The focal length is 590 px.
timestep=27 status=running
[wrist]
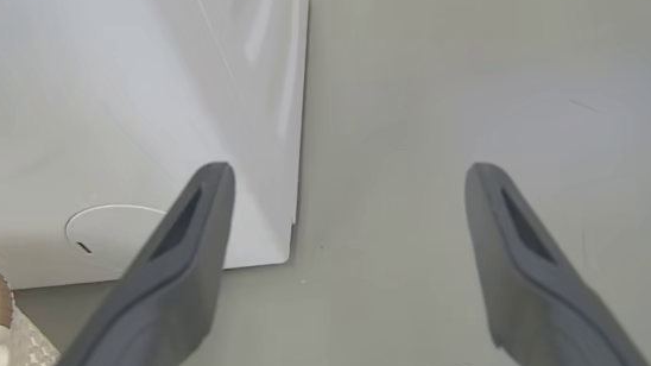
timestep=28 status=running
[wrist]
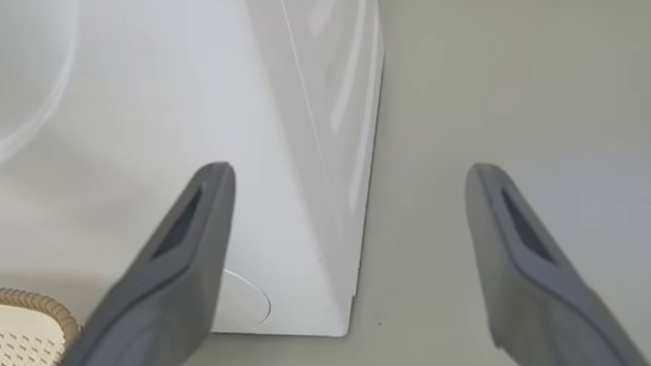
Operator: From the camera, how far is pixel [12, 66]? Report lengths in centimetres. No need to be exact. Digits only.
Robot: 32
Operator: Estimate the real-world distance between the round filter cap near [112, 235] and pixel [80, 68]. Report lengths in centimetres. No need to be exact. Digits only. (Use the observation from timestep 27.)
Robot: 17
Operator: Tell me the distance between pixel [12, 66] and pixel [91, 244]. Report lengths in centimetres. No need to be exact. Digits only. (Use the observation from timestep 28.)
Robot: 14
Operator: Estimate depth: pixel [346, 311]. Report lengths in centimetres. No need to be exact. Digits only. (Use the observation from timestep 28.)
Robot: 46
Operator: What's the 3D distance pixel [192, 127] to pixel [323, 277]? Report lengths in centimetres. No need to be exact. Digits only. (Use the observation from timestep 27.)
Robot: 19
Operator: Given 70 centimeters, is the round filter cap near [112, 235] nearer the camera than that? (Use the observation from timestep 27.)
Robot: Yep
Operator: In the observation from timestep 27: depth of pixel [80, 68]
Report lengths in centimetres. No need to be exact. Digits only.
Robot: 29
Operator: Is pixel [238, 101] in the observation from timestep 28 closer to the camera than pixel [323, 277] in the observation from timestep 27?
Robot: Yep
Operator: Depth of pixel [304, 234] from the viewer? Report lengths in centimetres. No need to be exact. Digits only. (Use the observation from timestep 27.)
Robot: 50
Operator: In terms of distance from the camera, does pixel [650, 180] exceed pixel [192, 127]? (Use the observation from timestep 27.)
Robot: Yep
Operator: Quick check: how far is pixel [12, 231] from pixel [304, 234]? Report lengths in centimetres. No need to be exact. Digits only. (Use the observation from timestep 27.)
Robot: 22
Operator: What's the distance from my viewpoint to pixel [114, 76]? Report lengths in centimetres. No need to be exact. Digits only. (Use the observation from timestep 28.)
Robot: 29
